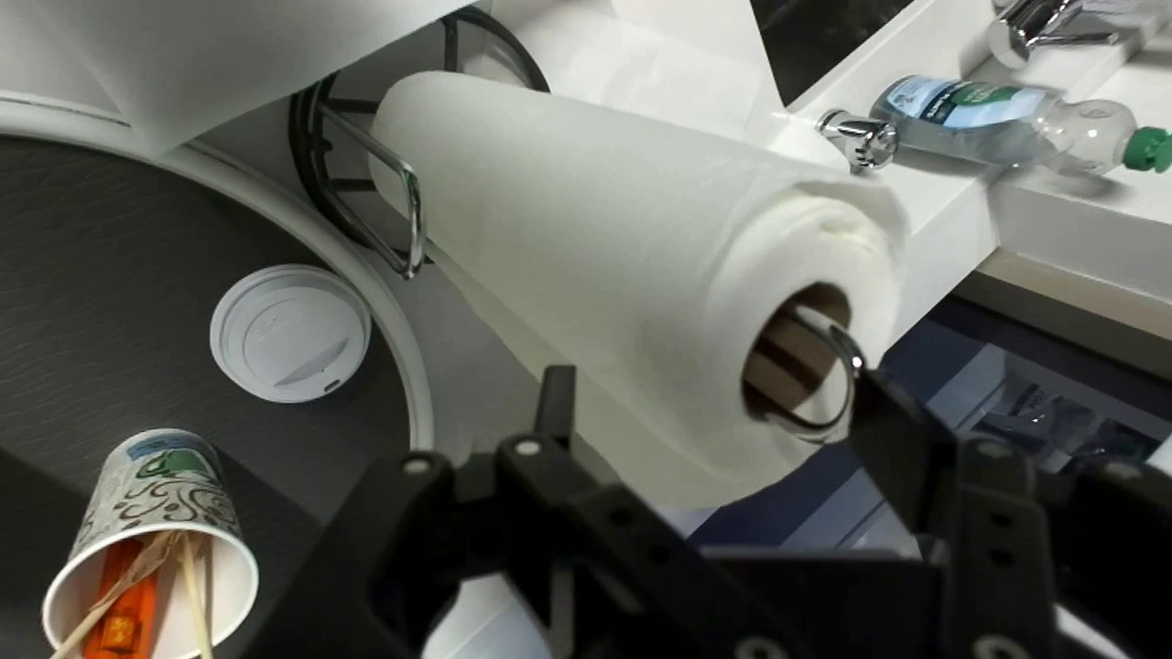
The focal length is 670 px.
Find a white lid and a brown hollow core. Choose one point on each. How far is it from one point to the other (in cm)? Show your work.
White lid: pixel (290, 318), depth ≈ 40.6 cm
Brown hollow core: pixel (791, 360), depth ≈ 19.2 cm
Gap in the image plane ≈ 23.9 cm
Depth gap = 40.6 - 19.2 = 21.4 cm
Total distance = √(gap in the image plane² + depth gap²) = √(23.9² + 21.4²) = 32.1 cm
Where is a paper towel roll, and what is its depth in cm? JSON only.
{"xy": [628, 232], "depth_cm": 19.8}
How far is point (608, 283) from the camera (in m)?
0.201
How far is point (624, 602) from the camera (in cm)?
8.1
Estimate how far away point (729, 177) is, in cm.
18.7
